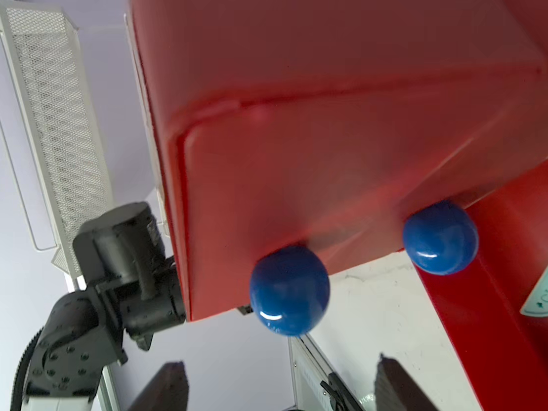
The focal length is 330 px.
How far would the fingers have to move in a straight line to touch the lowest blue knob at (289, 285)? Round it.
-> 3 cm
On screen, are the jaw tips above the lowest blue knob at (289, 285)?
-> no
